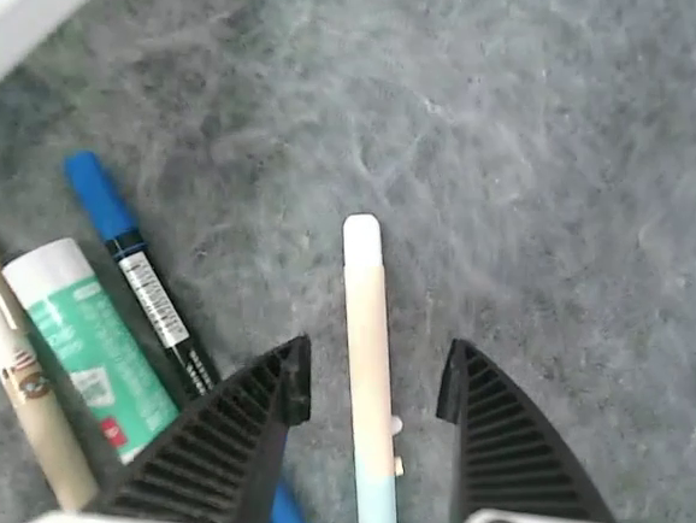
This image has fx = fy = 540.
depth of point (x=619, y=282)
18.0 centimetres.
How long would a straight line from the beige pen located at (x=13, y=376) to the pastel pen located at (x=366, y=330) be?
10.3 centimetres.
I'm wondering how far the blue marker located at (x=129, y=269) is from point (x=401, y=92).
9.8 centimetres.
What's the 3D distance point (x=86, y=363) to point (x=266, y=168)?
7.6 centimetres.
